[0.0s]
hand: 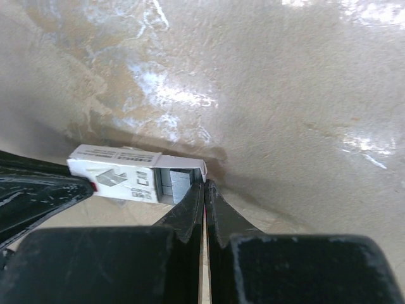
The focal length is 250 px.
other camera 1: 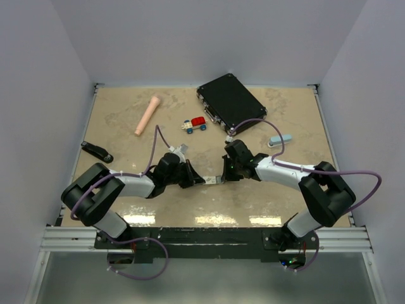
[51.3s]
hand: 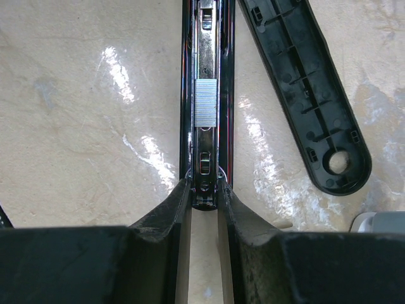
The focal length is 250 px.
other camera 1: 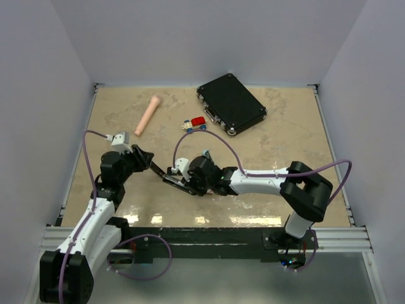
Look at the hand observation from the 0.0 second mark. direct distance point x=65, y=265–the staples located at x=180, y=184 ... 114 mm
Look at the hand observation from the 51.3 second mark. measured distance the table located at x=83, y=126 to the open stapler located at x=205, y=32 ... 102 mm
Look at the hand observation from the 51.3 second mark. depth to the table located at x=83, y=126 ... 169 mm
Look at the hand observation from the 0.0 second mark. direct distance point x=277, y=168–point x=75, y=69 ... 142 mm
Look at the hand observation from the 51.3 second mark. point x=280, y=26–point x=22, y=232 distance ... 170 mm
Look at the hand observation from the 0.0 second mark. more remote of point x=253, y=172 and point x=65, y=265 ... point x=253, y=172
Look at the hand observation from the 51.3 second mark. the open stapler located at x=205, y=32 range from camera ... 136 mm
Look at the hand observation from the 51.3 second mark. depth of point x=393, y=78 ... 165 mm
